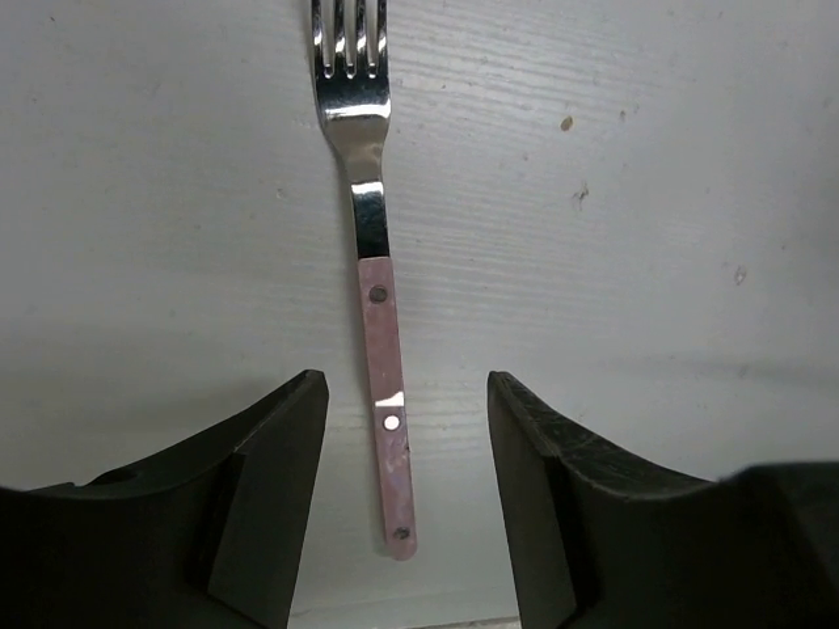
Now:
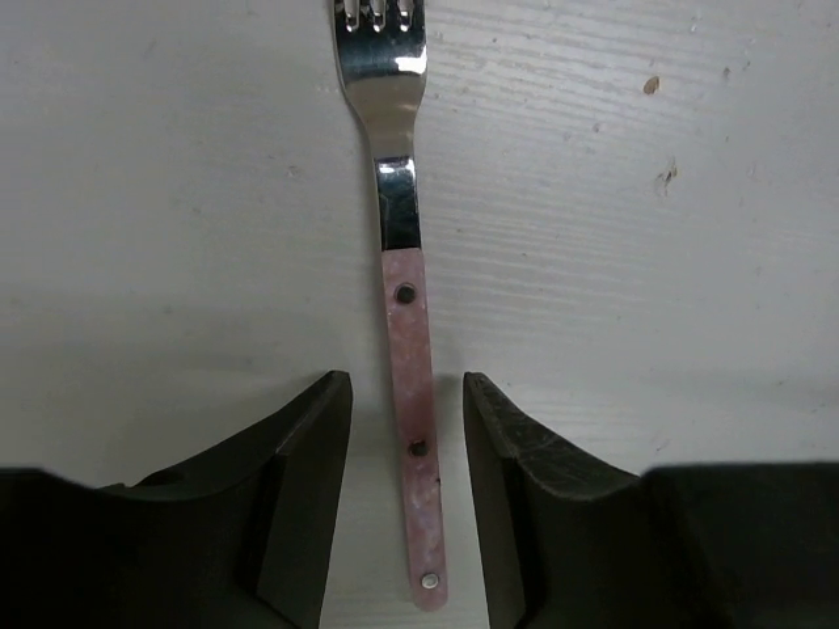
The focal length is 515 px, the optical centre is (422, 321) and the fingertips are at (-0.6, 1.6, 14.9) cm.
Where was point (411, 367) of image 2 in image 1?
[384, 354]
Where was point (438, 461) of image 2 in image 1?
[407, 432]
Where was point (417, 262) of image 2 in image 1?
[387, 268]
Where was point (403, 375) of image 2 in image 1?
[376, 361]
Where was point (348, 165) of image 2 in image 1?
[326, 188]
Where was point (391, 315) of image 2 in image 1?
[367, 311]
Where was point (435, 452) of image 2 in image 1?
[405, 424]
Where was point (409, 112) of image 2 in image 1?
[378, 143]
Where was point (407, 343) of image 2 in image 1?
[380, 335]
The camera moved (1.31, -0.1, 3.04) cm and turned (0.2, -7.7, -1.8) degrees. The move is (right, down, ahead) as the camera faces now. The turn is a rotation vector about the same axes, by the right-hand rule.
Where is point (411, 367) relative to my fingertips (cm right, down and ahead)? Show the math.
In image 1: (384, 354)
Lens distortion: small
Corrected for the turn = (384, 354) rotated by (-0.2, 7.7, 1.8) degrees = (452, 356)
Parallax in x = 452 − 411 = 41 px
Pixels from centre = 452 − 422 = 30 px
Depth = (focal length × move right − pixels from centre × move ahead) ÷ parallax = (515 × 1.31 − 30 × 3.04) ÷ 41 = (674.65 − 91.2) ÷ 41 = 583.45 ÷ 41 = 14.2 cm
Right of the camera = (x − centre x) × depth ÷ focal length = (411 − 422) × 14.2 ÷ 515 = -0.3 cm
Down from the camera = (y − centre y) × depth ÷ focal length = (367 − 321) × 14.2 ÷ 515 = 1.3 cm
From the fingertips = (right, down, depth) − fingertips = (-0.3, 1.3, 14.2) − (-0.6, 1.6, 14.9) = (0.3, -0.3, -0.7) cm
If I closed now, would that point be between the fingertips? yes
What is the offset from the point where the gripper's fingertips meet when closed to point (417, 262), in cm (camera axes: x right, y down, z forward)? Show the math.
In image 1: (387, 268)
Lens distortion: small
Corrected for the turn = (387, 268) rotated by (-0.2, 7.7, 1.8) degrees = (458, 270)
Parallax in x = 458 − 417 = 41 px
Pixels from centre = 458 − 422 = 36 px
Depth = (focal length × move right − pixels from centre × move ahead) ÷ parallax = (515 × 1.31 − 36 × 3.04) ÷ 41 = (674.65 − 109.44) ÷ 41 = 565.21 ÷ 41 = 13.8 cm
Right of the camera = (x − centre x) × depth ÷ focal length = (417 − 422) × 13.8 ÷ 515 = -0.1 cm
Down from the camera = (y − centre y) × depth ÷ focal length = (262 − 321) × 13.8 ÷ 515 = -1.6 cm
From the fingertips = (right, down, depth) − fingertips = (-0.1, -1.6, 13.8) − (-0.6, 1.6, 14.9) = (0.5, -3.2, -1.1) cm
If I closed now, would that point be between the fingertips? no
